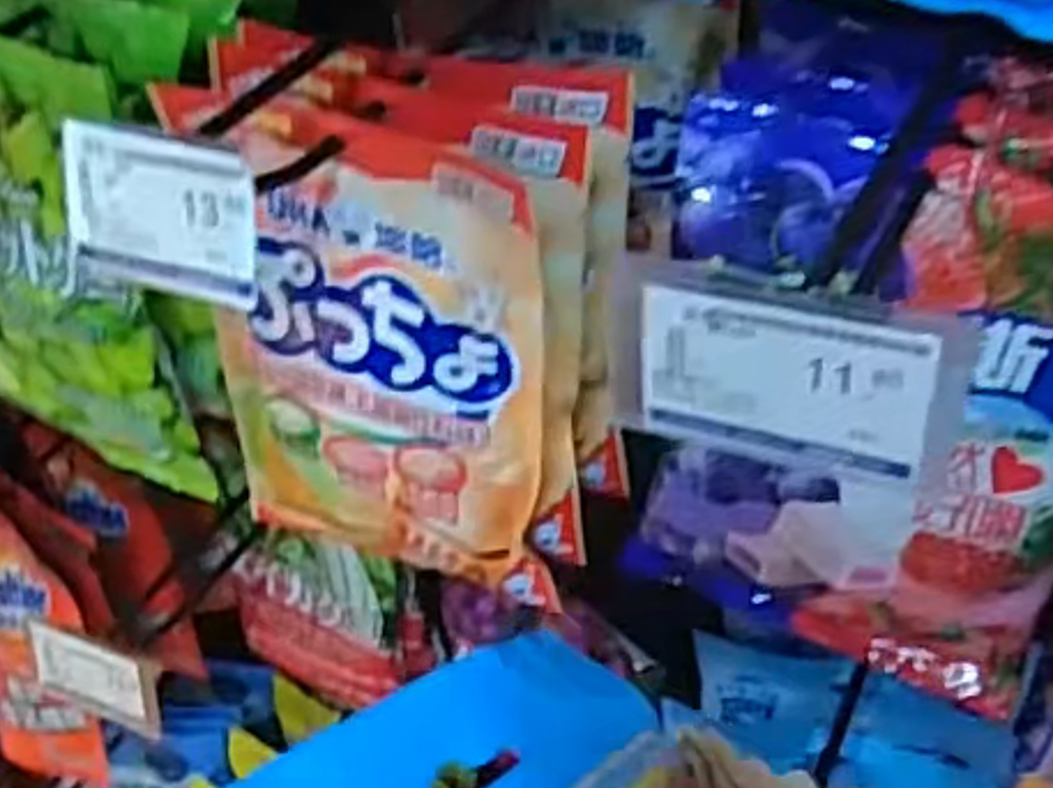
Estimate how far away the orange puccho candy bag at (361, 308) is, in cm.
49.1
